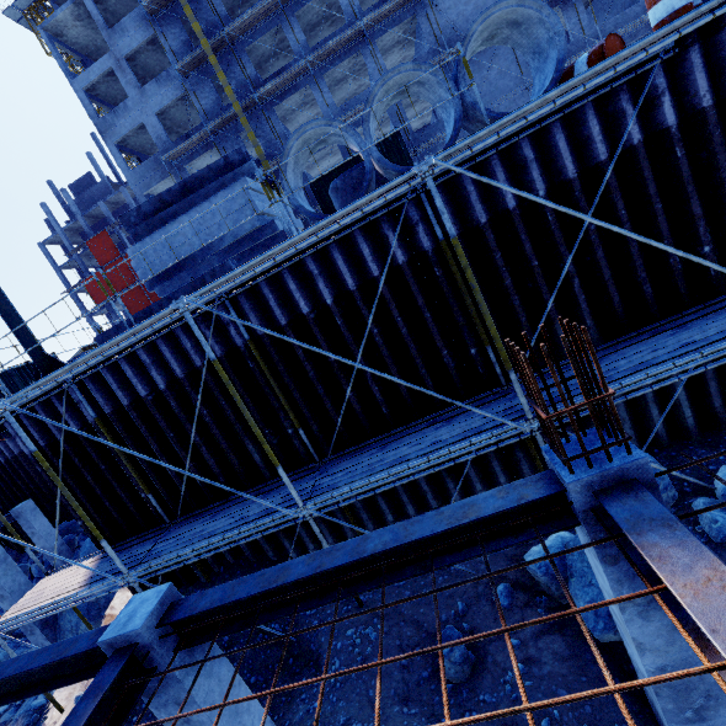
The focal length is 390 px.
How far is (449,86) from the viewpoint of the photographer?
6522 mm

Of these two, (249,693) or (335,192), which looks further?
(335,192)

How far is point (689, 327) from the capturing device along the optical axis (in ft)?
20.8

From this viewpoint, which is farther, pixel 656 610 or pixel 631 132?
pixel 631 132

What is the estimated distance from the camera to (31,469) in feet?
62.1

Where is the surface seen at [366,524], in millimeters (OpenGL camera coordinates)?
(53, -3586, -8649)

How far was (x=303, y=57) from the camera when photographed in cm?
2700

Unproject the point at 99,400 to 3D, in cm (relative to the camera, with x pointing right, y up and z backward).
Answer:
(-572, -82, -835)

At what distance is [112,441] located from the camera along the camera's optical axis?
845cm

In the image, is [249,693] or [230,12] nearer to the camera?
[249,693]

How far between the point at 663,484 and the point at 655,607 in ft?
11.3

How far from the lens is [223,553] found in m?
9.34

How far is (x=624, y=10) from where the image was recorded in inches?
984

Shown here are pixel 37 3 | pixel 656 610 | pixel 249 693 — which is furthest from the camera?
pixel 37 3

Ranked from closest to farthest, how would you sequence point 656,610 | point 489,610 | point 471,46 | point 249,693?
1. point 656,610
2. point 249,693
3. point 489,610
4. point 471,46

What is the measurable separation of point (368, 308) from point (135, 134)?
112ft

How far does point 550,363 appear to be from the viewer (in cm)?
295

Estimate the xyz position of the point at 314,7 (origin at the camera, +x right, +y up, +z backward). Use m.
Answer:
(-3.42, 24.59, -27.65)

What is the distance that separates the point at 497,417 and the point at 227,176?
9.54m

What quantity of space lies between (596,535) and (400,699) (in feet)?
14.9

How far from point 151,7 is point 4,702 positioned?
3639cm

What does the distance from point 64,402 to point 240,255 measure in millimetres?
5486

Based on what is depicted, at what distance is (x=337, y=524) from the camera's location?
29.1 ft
